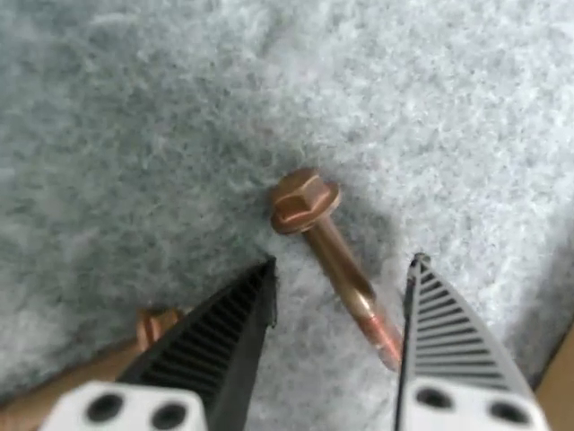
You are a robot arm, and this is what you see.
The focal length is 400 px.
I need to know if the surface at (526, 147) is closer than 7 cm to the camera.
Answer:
no
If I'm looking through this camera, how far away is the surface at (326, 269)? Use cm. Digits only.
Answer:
11.7
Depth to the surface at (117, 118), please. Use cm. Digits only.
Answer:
9.7
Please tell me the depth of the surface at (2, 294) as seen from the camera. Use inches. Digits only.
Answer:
3.8
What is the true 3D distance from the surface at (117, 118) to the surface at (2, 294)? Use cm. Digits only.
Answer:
5.0
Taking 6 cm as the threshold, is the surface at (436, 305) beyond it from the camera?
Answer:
yes
